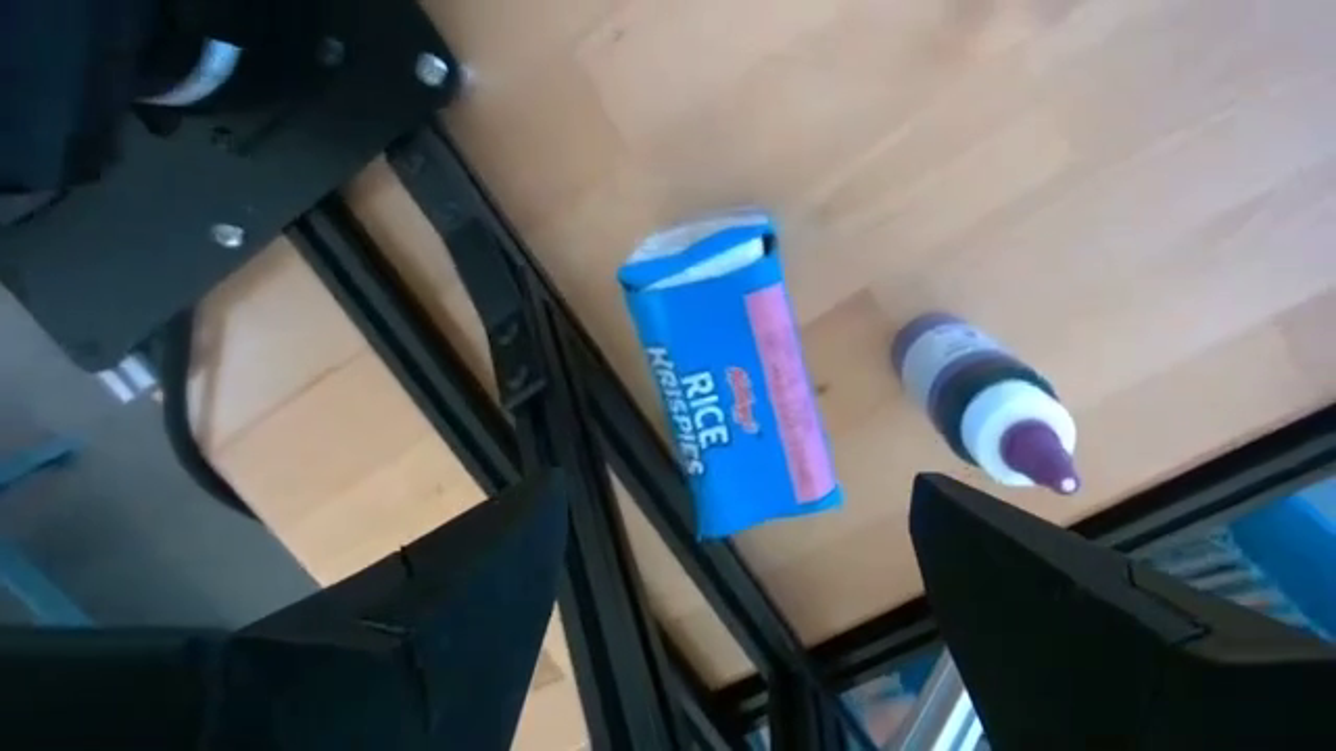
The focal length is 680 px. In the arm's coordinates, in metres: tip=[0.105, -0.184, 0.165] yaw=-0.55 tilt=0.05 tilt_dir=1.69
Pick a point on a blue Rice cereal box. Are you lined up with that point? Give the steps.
Blue Rice cereal box: pixel (702, 274)
Going straight down, the gripper lands at: (725, 397)
Offset right in the image ≈ -0.006 m
Offset up in the image ≈ 0.028 m
Image right, in the arm's axes = (cos(yaw), sin(yaw)) = (cos(-0.55), sin(-0.55)) = (0.853, -0.523)
Image up, in the arm's axes = (-sin(yaw), cos(yaw)) = (0.523, 0.853)
Move = offset right × image right + offset up × image up = -0.006 × (0.853, -0.523) + 0.028 × (0.523, 0.853) = (0.010, 0.027) m
Target = tip + move = (0.105, -0.184) + (0.010, 0.027) = (0.115, -0.157) m
Length of the move = √(0.010² + 0.027²) = 0.029 m
Lined up (within 0.02 m)? 0.029 ≥ 0.02, so no
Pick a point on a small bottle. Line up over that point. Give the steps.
Small bottle: pixel (998, 416)
Going straight down, the gripper lands at: (725, 397)
Offset right in the image ≈ 0.078 m
Offset up in the image ≈ -0.016 m
Image right, in the arm's axes = (cos(yaw), sin(yaw)) = (cos(-0.55), sin(-0.55)) = (0.853, -0.523)
Image up, in the arm's axes = (-sin(yaw), cos(yaw)) = (0.523, 0.853)
Move = offset right × image right + offset up × image up = 0.078 × (0.853, -0.523) + (-0.016) × (0.523, 0.853) = (0.058, -0.054) m
Target = tip + move = (0.105, -0.184) + (0.058, -0.054) = (0.163, -0.238) m
Length of the move = √(0.058² + (-0.054)²) = 0.079 m
Lined up before the move (within 0.02 m)? 0.079 ≥ 0.02, so no
